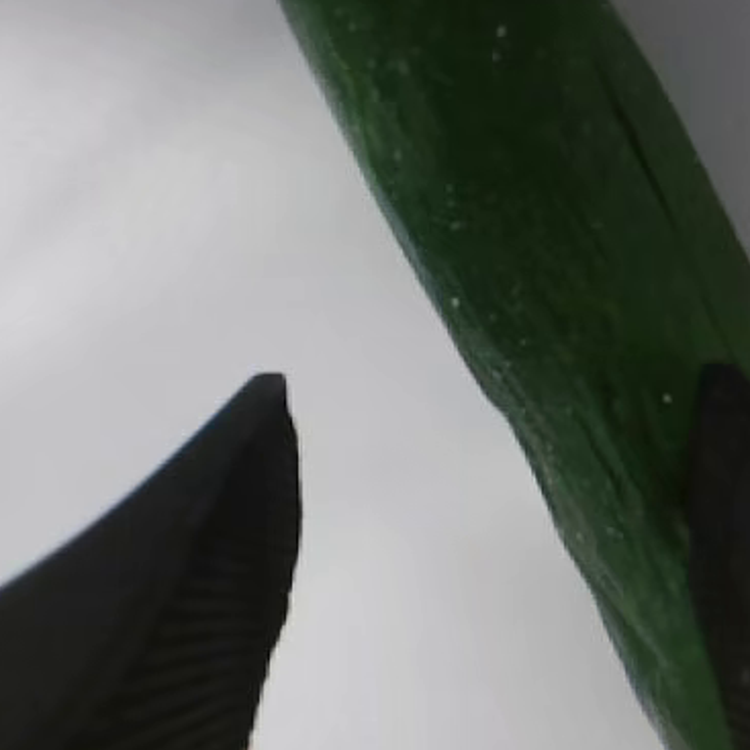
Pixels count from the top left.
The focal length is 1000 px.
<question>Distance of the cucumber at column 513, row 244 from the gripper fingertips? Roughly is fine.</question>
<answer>Looks like 1 inch.</answer>
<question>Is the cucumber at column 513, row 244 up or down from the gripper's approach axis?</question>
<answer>Shift up.</answer>
